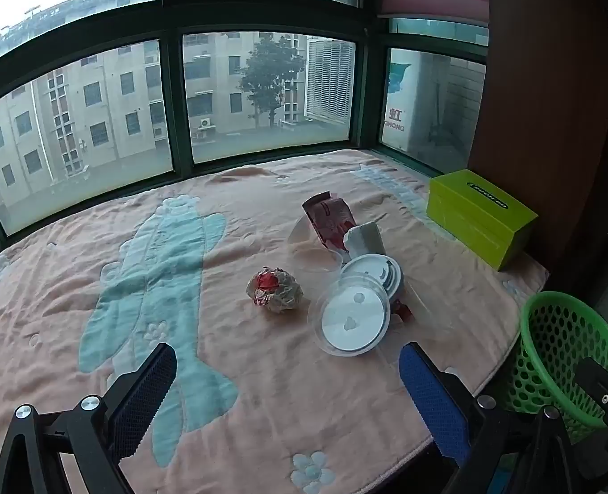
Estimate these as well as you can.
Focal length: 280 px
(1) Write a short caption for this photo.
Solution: Litter on a quilted cover by the windows
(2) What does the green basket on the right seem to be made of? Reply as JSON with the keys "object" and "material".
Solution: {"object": "green basket", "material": "plastic"}
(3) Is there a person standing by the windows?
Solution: No, nobody is there.
(4) Is the point at [364, 239] less than 28cm out from the lens? Yes or no?
Solution: no
(5) Guess how far the lime green box at [480, 216] is from the lens. A rough figure will do. Tell me briefly.
Solution: Close to 42cm.
(6) The white round lid at [370, 272] is further than the pink blanket at [240, 388] by how much? A rough figure will do. Tell me briefly.
Solution: Roughly 8cm farther from the camera.
(7) Range to the red wrapper at [327, 221]? A rough figure will do. Tell me briefly.
Solution: Depth: 41cm.
